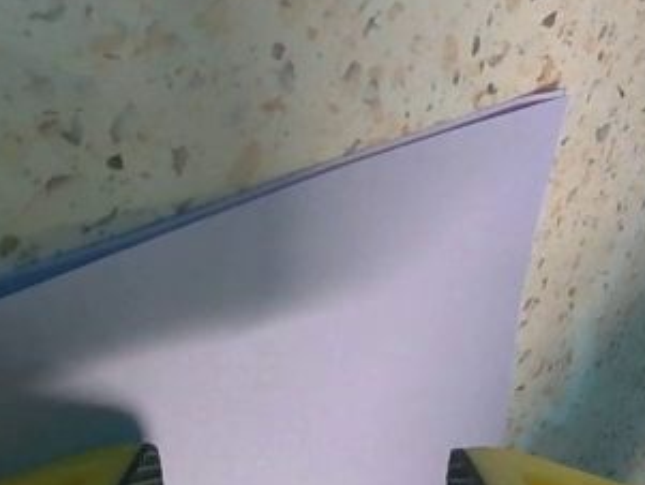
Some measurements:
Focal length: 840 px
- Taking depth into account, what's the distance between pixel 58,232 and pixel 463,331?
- Around 3.1 inches.
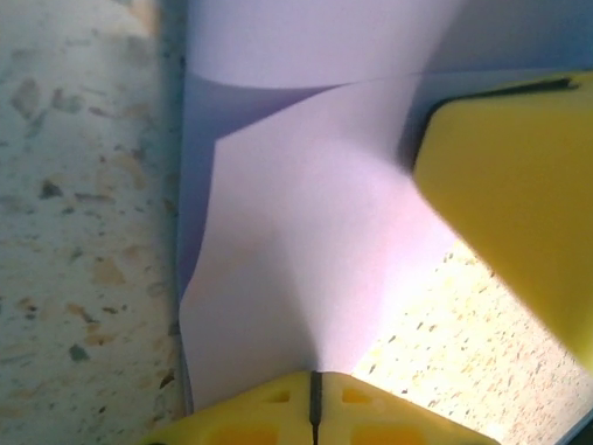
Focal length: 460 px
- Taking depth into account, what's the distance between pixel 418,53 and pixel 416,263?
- Around 1.8 inches.
